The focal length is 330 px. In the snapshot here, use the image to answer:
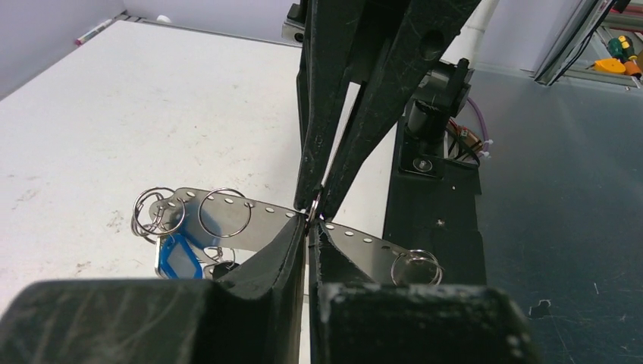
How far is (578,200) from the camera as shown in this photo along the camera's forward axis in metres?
0.498

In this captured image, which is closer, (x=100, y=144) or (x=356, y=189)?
(x=356, y=189)

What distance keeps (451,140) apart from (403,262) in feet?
1.528

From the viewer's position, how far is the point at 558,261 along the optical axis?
0.428m

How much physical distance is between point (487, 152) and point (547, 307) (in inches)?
10.17

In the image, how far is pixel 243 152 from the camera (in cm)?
52.8

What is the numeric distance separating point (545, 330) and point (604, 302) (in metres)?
0.095

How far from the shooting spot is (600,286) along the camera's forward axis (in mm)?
408

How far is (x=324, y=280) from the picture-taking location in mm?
78

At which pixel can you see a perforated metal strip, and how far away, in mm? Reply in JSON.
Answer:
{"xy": [264, 226], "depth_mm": 163}

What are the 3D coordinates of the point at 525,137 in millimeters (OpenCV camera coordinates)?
(372, -87, 586)

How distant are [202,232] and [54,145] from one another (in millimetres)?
514

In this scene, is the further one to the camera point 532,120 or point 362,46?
point 532,120

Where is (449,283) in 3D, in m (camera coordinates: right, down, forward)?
(0.157, 0.118, 0.395)

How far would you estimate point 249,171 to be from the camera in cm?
50.2

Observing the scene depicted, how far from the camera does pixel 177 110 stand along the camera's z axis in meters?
0.587

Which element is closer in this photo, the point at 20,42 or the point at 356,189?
the point at 356,189

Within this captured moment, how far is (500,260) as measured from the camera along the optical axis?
0.424 meters

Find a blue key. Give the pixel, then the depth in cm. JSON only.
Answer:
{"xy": [179, 256], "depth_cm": 17.5}
